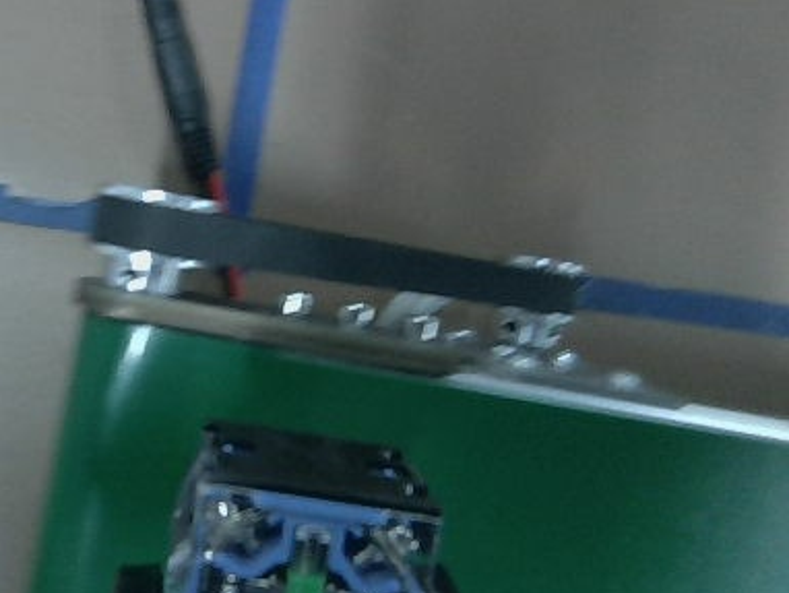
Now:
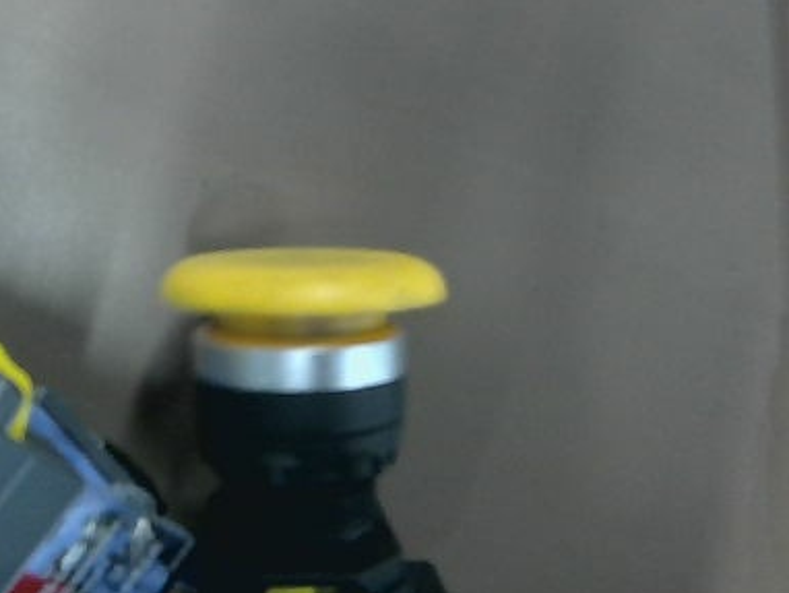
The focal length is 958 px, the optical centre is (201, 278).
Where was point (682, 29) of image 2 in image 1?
out of view
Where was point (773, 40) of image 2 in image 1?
out of view
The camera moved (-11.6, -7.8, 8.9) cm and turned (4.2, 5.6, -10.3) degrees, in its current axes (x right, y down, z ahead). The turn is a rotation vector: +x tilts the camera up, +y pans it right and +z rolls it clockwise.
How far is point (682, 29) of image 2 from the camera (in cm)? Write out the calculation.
Match in image 1: out of view, so can't triangulate
Estimated depth ≈ 16.6 cm
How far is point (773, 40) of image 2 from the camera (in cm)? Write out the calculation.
Match in image 1: out of view, so can't triangulate
Estimated depth ≈ 16.9 cm
